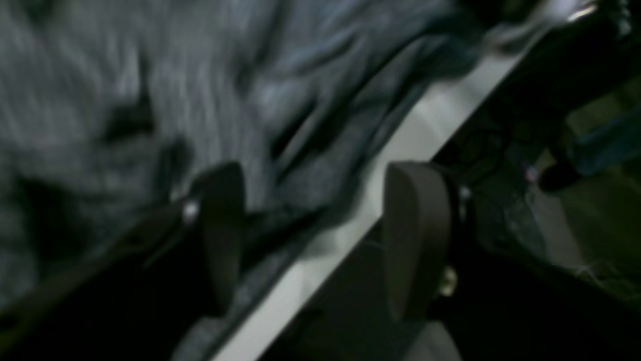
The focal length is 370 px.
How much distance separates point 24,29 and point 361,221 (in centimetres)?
17.2

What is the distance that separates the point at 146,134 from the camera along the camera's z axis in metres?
0.166

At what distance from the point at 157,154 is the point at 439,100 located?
15.8 cm

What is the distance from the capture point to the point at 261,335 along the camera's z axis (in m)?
0.161

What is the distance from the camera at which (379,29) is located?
0.213 metres

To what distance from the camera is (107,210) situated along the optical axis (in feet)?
0.509

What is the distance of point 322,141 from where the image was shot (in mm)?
187

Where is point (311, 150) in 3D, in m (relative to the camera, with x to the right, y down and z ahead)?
(-0.004, -0.015, 0.184)

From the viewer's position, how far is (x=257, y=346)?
0.159m

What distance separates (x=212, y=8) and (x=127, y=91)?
6.1 cm

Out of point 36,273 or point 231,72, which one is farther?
point 231,72

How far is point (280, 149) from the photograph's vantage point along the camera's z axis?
178mm

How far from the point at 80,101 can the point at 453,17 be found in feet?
0.672

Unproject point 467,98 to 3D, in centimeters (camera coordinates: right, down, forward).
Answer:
(8.9, -5.0, 23.1)

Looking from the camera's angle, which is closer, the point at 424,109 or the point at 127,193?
the point at 127,193

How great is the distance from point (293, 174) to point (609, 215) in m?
1.441

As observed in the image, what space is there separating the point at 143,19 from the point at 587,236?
1.392 m

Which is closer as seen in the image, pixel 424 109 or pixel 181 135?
pixel 181 135

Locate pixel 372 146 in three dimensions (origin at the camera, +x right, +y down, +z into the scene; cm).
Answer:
(2.7, -1.7, 19.7)

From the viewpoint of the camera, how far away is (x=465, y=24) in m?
0.232

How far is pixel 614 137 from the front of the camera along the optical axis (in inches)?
37.38
